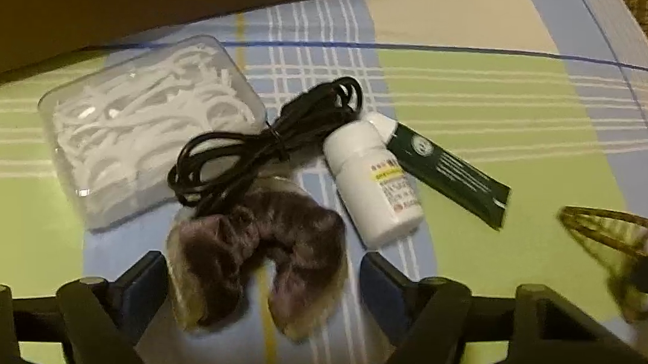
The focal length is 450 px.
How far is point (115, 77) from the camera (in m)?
0.175
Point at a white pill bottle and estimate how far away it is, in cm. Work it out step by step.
Pixel: (376, 190)
Edges: (344, 126), (399, 237)
Size in pixels = √((399 - 344)² + (237 - 126)²) = 124 px
Real size ≈ 4.9 cm
Depth = focal length × real size / size in pixels = 450 × 4.9 / 124 = 17.8 cm
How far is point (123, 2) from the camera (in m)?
0.193
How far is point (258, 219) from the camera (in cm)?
14.6
